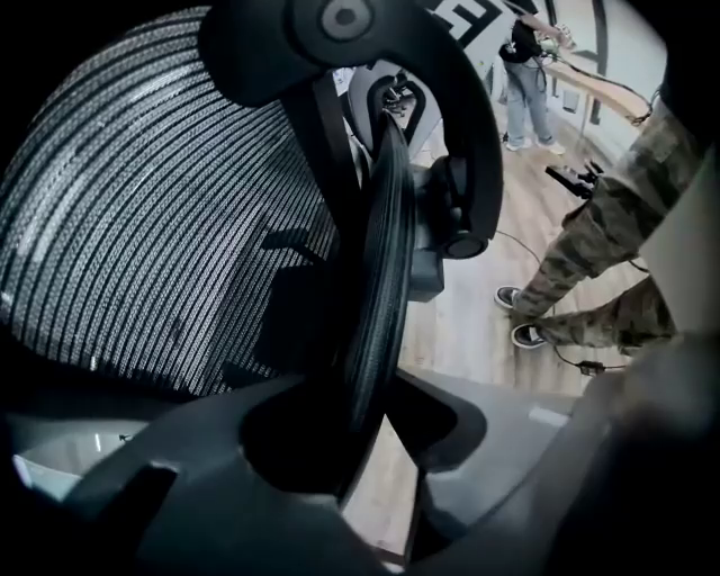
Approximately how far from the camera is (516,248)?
744 millimetres

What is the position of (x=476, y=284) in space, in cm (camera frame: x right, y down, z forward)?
(61.7, -1.4, 80.0)

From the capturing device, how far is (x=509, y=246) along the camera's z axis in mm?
770

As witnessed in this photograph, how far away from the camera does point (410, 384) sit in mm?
71

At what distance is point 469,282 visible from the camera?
0.818 metres

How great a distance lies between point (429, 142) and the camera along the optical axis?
4.503ft

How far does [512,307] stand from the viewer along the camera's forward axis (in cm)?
65.4

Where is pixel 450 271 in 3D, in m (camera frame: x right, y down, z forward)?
(0.508, -0.085, 0.888)

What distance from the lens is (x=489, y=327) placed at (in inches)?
27.53

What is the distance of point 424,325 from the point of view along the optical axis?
0.853m

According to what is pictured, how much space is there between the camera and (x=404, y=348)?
0.856 metres

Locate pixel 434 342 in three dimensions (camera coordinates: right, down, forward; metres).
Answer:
(0.378, 0.284, 0.798)
